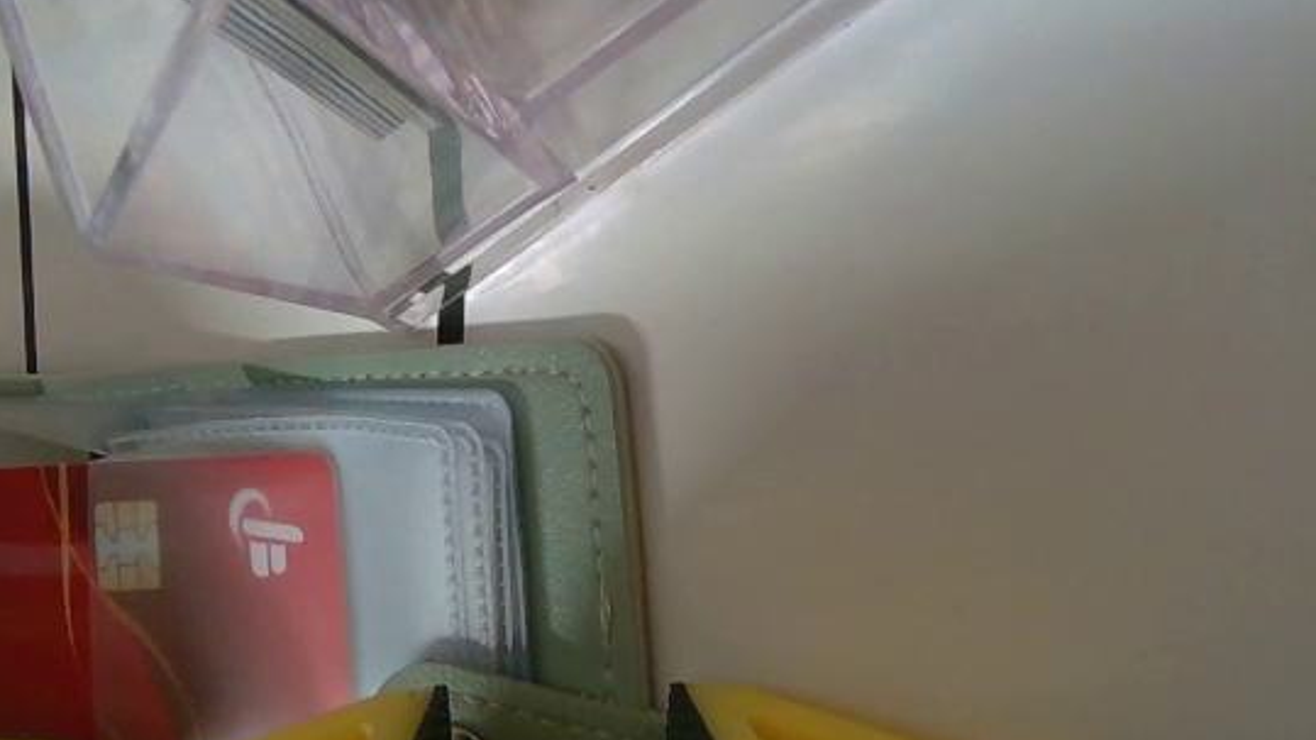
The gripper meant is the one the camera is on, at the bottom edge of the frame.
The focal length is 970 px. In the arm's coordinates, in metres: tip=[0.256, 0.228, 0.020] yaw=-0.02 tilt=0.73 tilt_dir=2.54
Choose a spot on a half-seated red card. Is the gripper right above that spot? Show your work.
Half-seated red card: pixel (177, 594)
Spot straight below the gripper: (582, 725)
Error right in the picture ≈ -0.055 m
Error up in the picture ≈ 0.006 m
Picture right, in the arm's axes = (cos(yaw), sin(yaw)) = (cos(-0.02), sin(-0.02)) = (1.000, -0.020)
Picture up, in the arm's axes = (-sin(yaw), cos(yaw)) = (0.020, 1.000)
Move = error right * picture right + error up * picture up = -0.055 * (1.000, -0.020) + 0.006 * (0.020, 1.000) = (-0.055, 0.007) m
Target = tip + move = (0.256, 0.228) + (-0.055, 0.007) = (0.201, 0.235) m
Length of the move = sqrt((-0.055)^2 + 0.007^2) = 0.055 m
Lined up (within 0.02 m)? 0.055 >= 0.02, so no
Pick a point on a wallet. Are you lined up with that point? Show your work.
Wallet: pixel (570, 445)
Spot straight below the gripper: (582, 725)
Error right in the picture ≈ -0.005 m
Error up in the picture ≈ 0.027 m
Picture right, in the arm's axes = (cos(yaw), sin(yaw)) = (cos(-0.02), sin(-0.02)) = (1.000, -0.020)
Picture up, in the arm's axes = (-sin(yaw), cos(yaw)) = (0.020, 1.000)
Move = error right * picture right + error up * picture up = -0.005 * (1.000, -0.020) + 0.027 * (0.020, 1.000) = (-0.004, 0.027) m
Target = tip + move = (0.256, 0.228) + (-0.004, 0.027) = (0.252, 0.255) m
Length of the move = sqrt((-0.004)^2 + 0.027^2) = 0.027 m
Lined up (within 0.02 m)? 0.027 >= 0.02, so no
